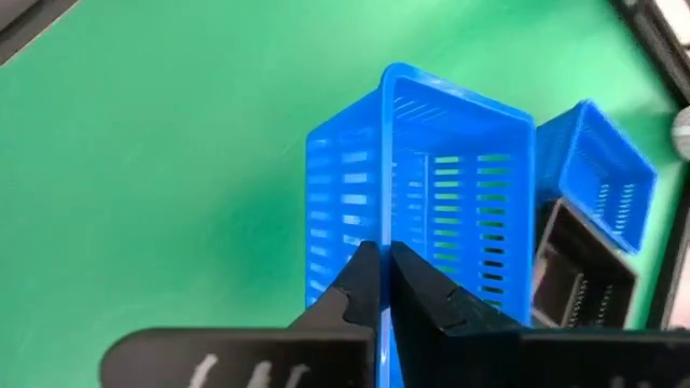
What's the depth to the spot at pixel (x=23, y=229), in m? about 0.198 m
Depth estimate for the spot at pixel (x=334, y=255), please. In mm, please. about 137 mm
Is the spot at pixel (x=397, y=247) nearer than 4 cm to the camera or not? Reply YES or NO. NO
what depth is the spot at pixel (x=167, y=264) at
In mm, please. about 230 mm
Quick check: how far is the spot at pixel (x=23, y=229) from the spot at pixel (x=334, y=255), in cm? about 19.1 cm
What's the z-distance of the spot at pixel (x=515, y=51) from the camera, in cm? about 40.2 cm
